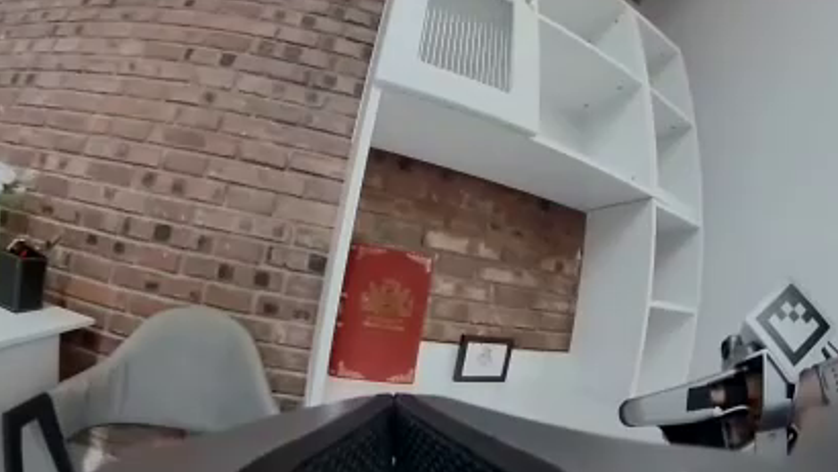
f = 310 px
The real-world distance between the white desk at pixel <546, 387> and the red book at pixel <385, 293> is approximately twenty-two inches.
